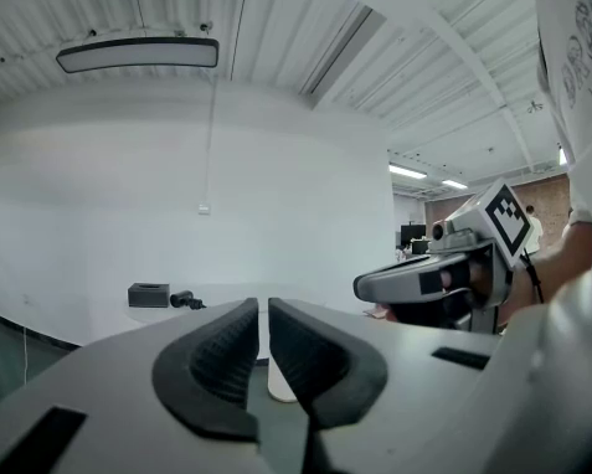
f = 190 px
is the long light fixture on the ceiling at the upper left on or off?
looks off

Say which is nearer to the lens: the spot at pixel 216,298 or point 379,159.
That would be the spot at pixel 216,298.

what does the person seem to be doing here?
using hand-held grippers

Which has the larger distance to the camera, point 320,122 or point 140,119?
Point 320,122, by depth.

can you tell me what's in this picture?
it's a wide-angle view from a gripper with black fingers in a white-walled room, with a person's arm and another gripper-like device carrying a black and white square marker on the right, and a couple of dark objects near the wall on the left.

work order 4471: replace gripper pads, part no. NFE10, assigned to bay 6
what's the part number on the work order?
NFE10

